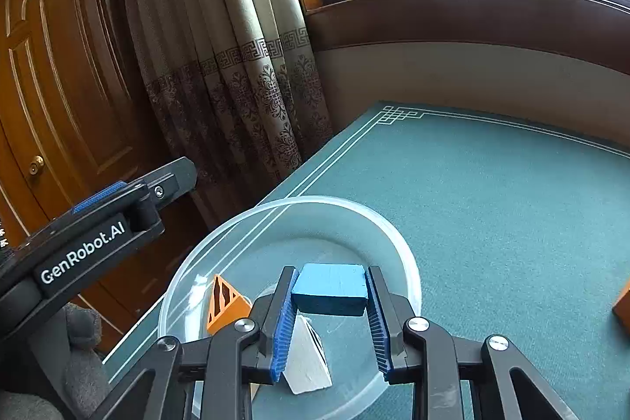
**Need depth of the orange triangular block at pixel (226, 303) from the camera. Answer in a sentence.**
Along the camera's viewing axis, the orange triangular block at pixel (226, 303) is 19 cm out.

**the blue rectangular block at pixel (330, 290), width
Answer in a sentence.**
In reality, the blue rectangular block at pixel (330, 290) is 3 cm wide.

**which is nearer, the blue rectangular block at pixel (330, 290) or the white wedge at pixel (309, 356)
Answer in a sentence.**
Out of the blue rectangular block at pixel (330, 290) and the white wedge at pixel (309, 356), closest to the camera is the blue rectangular block.

